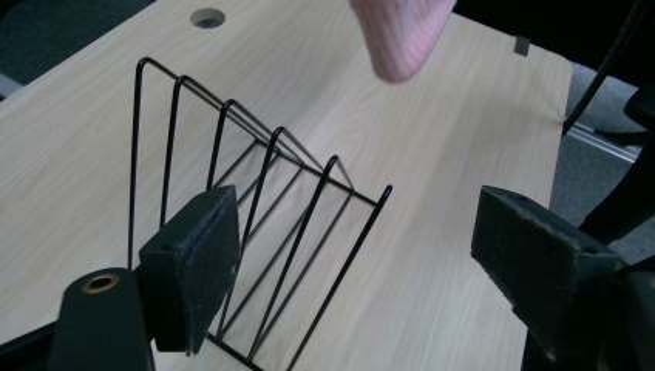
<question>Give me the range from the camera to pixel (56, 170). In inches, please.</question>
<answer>Its depth is about 14 inches.</answer>
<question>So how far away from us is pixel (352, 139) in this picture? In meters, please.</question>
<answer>Around 0.40 meters.</answer>
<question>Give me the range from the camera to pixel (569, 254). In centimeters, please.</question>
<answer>About 7 centimeters.</answer>
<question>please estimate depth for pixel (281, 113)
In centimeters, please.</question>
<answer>Somewhere near 41 centimeters.</answer>
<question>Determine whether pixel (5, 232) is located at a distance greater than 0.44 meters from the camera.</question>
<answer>No.</answer>
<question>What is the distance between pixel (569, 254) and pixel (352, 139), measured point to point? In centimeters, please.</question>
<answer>Looks like 35 centimeters.</answer>
